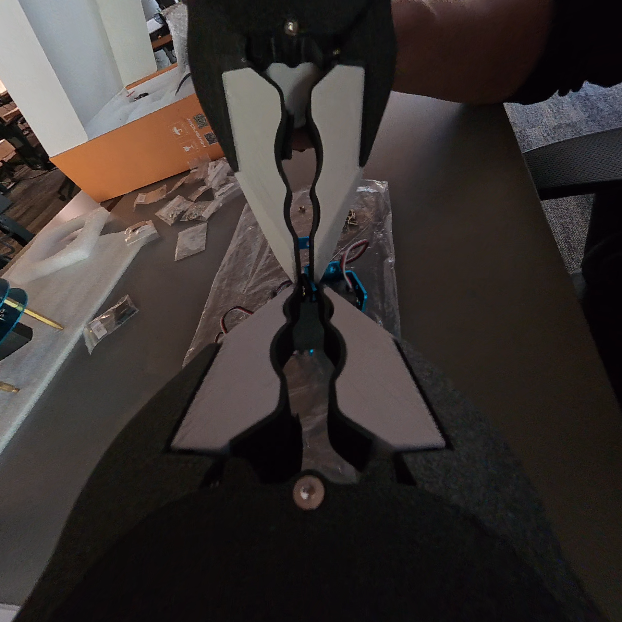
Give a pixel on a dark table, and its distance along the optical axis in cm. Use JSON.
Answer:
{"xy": [464, 269], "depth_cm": 20.2}

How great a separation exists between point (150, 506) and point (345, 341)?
6.6 centimetres

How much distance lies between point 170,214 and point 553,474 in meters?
0.456

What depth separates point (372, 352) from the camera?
9.0 cm

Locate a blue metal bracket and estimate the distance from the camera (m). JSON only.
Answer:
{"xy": [364, 295], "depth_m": 0.160}

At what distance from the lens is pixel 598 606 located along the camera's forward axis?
0.343ft

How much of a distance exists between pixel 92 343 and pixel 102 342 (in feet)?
0.037

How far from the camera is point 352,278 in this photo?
0.166 metres

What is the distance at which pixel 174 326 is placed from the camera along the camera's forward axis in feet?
0.863

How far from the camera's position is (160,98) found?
55.7 cm

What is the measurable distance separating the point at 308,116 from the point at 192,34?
5.8cm

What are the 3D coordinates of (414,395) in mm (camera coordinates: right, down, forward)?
(29, 23, 75)

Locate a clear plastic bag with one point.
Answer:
(233, 269)

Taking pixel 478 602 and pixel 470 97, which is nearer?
pixel 478 602

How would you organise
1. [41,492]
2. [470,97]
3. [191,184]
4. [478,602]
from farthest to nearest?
[191,184], [470,97], [41,492], [478,602]

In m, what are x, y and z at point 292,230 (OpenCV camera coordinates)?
(-0.009, -0.042, 0.145)

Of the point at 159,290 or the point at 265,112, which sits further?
the point at 159,290

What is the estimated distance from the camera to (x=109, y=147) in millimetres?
431

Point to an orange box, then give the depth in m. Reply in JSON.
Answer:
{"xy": [136, 155], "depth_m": 0.443}

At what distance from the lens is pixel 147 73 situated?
624 millimetres

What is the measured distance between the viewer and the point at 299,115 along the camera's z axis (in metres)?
0.155
